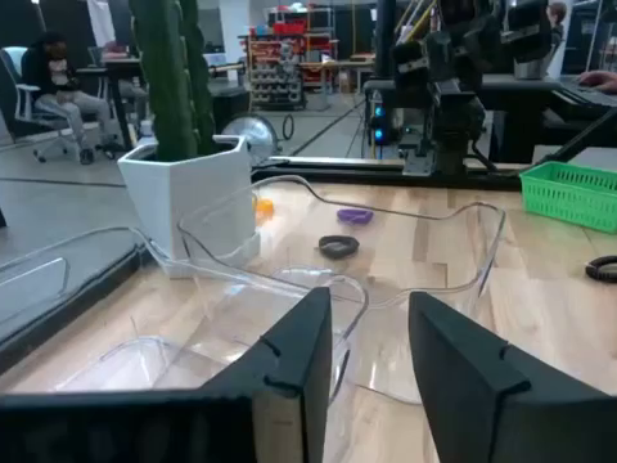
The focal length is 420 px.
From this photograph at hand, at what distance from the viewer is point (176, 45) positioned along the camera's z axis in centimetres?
41.8

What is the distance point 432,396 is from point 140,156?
17.98 inches

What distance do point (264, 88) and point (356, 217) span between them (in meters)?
3.445

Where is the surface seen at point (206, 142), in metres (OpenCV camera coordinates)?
(-0.112, -0.099, 0.472)

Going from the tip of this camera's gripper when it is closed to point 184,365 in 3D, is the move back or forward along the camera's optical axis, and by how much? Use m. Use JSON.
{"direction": "forward", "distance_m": 0.201}

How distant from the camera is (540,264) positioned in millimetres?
372

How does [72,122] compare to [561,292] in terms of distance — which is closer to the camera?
[561,292]

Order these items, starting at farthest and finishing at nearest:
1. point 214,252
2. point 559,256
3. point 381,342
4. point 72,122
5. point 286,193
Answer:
point 72,122
point 286,193
point 214,252
point 559,256
point 381,342

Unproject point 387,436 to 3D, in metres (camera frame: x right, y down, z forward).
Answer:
(0.047, 0.121, 0.241)

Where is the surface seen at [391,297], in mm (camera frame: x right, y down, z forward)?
(72, 57, 354)

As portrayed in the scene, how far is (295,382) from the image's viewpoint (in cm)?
6.1

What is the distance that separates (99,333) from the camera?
35.0 centimetres

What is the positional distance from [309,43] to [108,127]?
183.1 cm

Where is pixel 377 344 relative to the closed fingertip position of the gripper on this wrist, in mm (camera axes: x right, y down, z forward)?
(34, 64, 199)

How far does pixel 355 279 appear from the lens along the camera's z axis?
1.246 feet

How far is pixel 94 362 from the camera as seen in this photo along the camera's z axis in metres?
0.322

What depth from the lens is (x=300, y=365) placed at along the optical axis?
0.066 meters

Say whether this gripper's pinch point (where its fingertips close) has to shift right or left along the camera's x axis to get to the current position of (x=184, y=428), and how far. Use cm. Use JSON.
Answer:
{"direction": "left", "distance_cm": 2.9}

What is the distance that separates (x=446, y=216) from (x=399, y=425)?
0.282m

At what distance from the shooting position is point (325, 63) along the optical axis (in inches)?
144.46

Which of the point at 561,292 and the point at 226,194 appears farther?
the point at 226,194

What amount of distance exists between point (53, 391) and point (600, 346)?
0.389 metres

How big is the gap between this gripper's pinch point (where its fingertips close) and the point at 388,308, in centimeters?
24.2

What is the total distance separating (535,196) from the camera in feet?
1.682

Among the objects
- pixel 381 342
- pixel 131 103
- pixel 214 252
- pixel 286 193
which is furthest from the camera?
pixel 131 103

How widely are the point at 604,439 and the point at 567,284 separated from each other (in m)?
0.361

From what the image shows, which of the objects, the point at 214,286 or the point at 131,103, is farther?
the point at 131,103
